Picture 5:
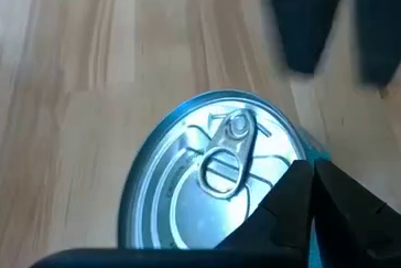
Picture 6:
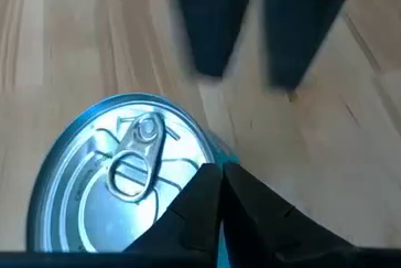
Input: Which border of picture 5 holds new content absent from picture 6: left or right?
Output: left
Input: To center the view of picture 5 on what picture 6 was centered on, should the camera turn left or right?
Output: right
